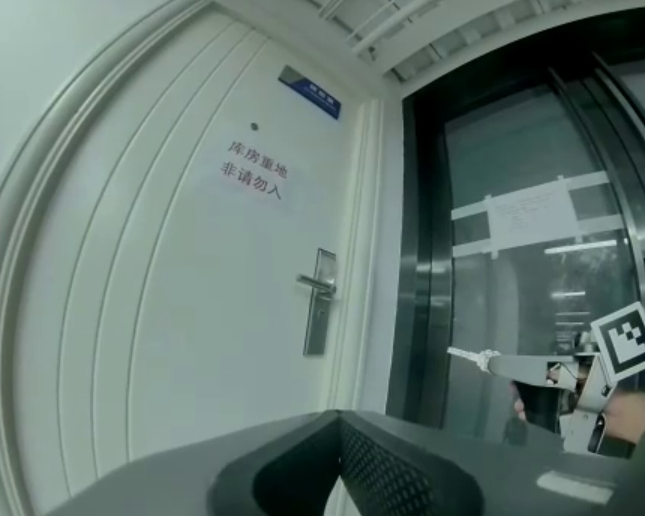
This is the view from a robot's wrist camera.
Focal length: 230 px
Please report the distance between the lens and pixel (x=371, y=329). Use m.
0.723 meters
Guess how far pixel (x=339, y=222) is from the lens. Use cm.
79.1 centimeters
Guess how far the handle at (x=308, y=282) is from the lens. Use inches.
23.5 inches
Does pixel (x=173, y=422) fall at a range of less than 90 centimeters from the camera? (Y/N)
Y
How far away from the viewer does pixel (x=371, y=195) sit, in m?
0.856 meters
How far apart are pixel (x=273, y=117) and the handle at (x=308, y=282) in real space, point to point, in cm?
56.7 centimeters
